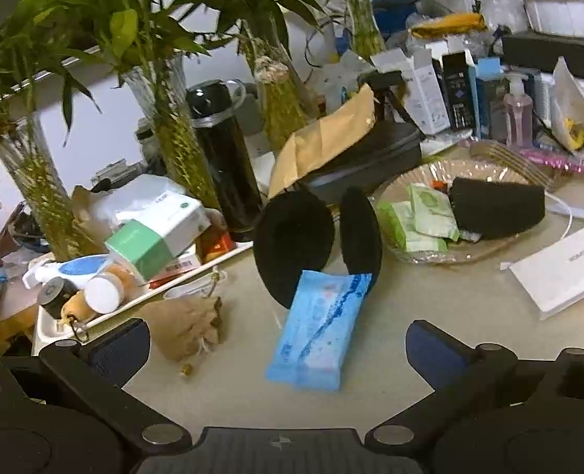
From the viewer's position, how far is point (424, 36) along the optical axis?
0.811 meters

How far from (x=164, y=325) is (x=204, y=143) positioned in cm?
25.4

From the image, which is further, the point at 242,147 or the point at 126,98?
the point at 126,98

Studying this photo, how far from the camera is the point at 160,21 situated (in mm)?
525

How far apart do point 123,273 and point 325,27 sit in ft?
3.506

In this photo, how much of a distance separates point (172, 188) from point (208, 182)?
73 millimetres

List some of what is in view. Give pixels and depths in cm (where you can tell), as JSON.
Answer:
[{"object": "blue tissue pack", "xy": [320, 330], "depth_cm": 37.8}, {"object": "clear dish", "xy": [495, 173]}, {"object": "white power bank", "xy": [579, 265], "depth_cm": 33.8}, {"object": "black foam block", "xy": [498, 207], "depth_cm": 42.3}]

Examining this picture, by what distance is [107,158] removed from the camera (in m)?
1.095

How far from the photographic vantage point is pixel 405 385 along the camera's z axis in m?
0.336

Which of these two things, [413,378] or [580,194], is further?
[580,194]

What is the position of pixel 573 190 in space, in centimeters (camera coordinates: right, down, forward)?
(41.6, -6.6, 47.0)

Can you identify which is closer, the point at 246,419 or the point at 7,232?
the point at 246,419

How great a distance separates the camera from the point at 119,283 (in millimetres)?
503

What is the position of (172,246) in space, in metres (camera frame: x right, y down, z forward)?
(-0.166, 0.014, 0.533)

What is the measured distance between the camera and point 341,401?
34.2 centimetres

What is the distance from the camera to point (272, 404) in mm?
356

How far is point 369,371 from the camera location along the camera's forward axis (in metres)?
0.361

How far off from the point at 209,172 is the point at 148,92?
0.187m
